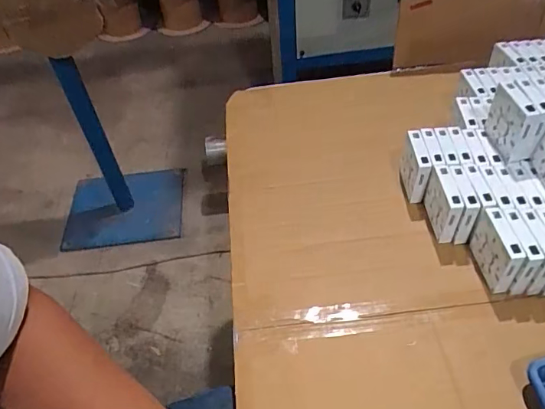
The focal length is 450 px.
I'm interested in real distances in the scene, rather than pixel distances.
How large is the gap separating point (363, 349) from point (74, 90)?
1.15 meters

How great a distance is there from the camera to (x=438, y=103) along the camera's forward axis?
906mm

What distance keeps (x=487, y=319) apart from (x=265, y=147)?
46.8cm

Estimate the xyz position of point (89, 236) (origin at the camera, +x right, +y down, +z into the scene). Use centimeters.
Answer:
(-71.6, 12.5, 177.4)

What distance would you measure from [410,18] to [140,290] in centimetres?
117.6

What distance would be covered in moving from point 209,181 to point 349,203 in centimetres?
113.9

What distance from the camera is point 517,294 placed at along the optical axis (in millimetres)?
622

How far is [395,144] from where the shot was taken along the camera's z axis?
0.83 m

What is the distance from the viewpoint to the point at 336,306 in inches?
25.27

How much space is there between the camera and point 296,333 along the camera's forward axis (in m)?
0.62

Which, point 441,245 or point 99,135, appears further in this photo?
point 99,135

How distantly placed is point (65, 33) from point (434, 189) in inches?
40.93

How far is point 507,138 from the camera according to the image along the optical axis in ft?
2.20

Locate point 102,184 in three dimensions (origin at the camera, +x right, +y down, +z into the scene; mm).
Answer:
(-717, -86, 1914)

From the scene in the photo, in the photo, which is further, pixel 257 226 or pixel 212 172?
pixel 212 172

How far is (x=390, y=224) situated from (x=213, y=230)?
42.69 inches

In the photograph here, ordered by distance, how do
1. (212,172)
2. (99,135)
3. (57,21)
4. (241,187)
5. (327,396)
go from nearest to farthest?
(327,396) → (241,187) → (57,21) → (99,135) → (212,172)

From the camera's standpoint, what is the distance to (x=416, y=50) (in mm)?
1020

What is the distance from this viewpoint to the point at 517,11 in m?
0.92

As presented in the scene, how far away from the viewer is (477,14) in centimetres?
93.1

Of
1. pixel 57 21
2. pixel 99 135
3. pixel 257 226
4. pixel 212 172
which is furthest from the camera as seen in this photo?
pixel 212 172

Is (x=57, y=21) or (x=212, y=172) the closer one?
(x=57, y=21)

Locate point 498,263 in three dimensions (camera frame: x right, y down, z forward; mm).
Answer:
(305, 80, 611)
